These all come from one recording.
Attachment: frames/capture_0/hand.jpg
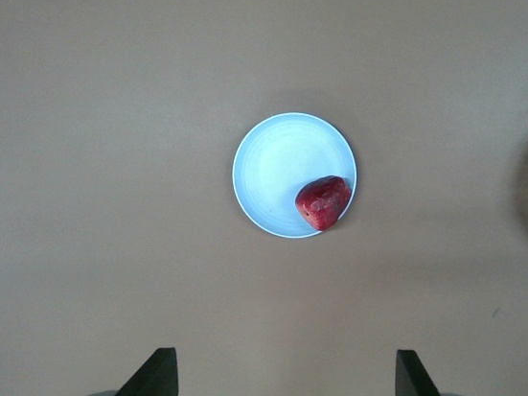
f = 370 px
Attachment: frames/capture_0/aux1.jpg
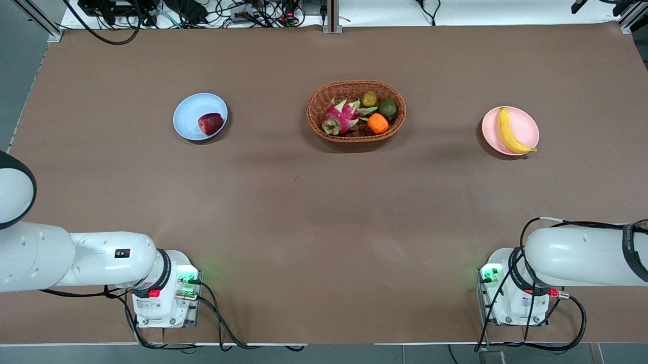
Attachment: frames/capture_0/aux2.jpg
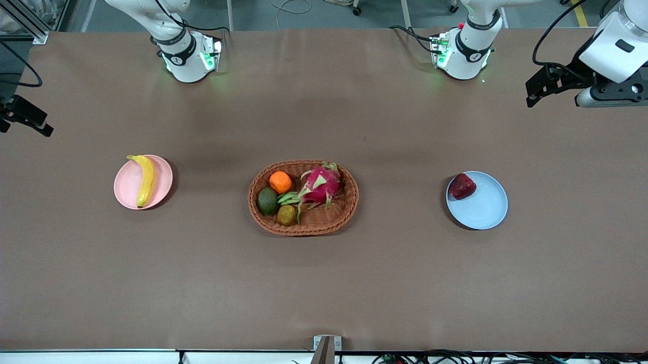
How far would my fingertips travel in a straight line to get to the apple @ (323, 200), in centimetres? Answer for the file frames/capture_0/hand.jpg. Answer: 40.9
